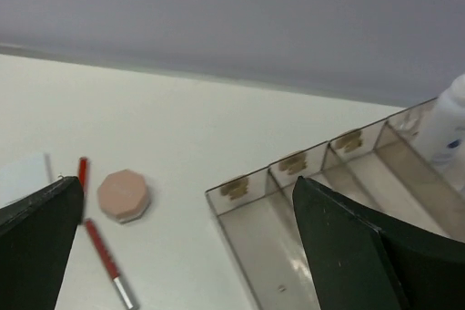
Q1. Which side of the gripper, left or right, faces toward the white-capped bottle located at (454,120) in the camera image?
A1. right

Q2. If the camera were level and pointing due north, would the white-capped bottle located at (454,120) be toward the east or west?
A2. east

